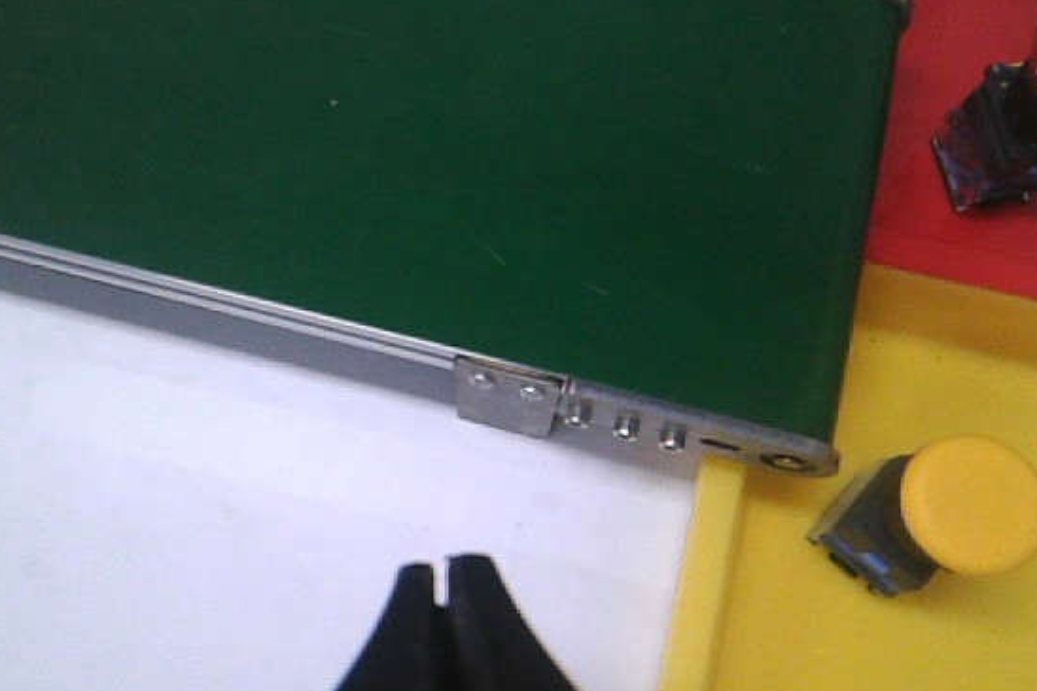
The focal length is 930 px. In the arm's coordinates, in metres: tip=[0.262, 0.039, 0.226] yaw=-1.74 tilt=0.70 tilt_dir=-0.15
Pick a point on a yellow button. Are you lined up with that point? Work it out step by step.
Yellow button: pixel (971, 496)
Going straight down, the gripper lands at: (472, 682)
Gap right in the image ≈ 0.135 m
Gap up in the image ≈ 0.044 m
Image right, in the arm's axes = (cos(yaw), sin(yaw)) = (cos(-1.74), sin(-1.74)) = (-0.168, -0.986)
Image up, in the arm's axes = (-sin(yaw), cos(yaw)) = (0.986, -0.168)
Move = gap right × image right + gap up × image up = 0.135 × (-0.168, -0.986) + 0.044 × (0.986, -0.168) = (0.021, -0.141) m
Goal = tip + move = (0.262, 0.039) + (0.021, -0.141) = (0.283, -0.102) m
Distance to move = √(0.021² + (-0.141)²) = 0.143 m
Lined up (within 0.02 m)? 0.143 ≥ 0.02, so no
